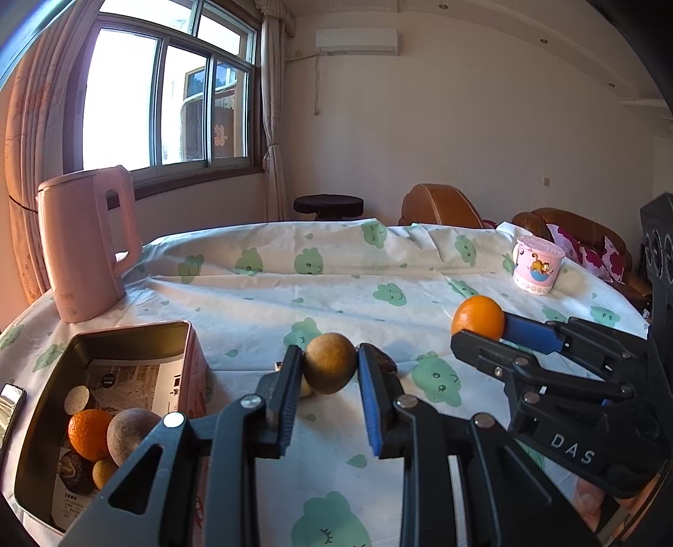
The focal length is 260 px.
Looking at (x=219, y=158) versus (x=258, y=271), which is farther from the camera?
(x=219, y=158)

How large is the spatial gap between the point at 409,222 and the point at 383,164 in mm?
782

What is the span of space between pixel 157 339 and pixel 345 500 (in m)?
0.21

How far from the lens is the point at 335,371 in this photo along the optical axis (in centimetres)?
10.8

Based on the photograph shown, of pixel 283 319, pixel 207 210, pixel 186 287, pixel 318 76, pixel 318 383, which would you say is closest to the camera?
pixel 318 383

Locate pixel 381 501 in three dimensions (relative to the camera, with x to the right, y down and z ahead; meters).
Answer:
(0.032, 0.130, 0.114)

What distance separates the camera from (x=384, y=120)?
200.9 cm

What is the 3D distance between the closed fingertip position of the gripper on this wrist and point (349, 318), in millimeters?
151

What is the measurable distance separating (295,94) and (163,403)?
9.011 ft

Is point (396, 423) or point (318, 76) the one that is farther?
point (318, 76)

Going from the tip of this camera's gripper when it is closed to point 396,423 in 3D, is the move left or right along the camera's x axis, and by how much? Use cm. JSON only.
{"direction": "right", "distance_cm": 2.2}

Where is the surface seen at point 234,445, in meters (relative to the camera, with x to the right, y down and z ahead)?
(-0.026, 0.043, 0.057)

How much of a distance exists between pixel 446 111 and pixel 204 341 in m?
2.64

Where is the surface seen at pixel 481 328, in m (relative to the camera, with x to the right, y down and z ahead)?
(0.089, 0.024, 0.131)

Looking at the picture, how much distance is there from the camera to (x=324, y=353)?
11.0 cm

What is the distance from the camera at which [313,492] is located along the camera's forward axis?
121 millimetres

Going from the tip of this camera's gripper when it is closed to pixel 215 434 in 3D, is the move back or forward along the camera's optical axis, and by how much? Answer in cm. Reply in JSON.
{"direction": "back", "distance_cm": 7.0}

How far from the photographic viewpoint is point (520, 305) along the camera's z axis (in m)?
0.32

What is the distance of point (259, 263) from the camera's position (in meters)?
0.38

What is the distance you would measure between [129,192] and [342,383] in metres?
0.38

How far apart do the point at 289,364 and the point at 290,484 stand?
95 mm

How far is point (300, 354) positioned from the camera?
0.367 feet

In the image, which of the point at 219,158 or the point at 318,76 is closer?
the point at 219,158

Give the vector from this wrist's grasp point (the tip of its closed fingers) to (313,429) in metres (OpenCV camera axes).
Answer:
(-0.011, 0.067, 0.034)

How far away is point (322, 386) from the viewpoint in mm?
109

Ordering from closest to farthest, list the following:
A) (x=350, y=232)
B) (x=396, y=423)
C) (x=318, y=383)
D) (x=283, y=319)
(x=396, y=423) → (x=318, y=383) → (x=283, y=319) → (x=350, y=232)

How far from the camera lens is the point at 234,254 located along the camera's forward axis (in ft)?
1.25
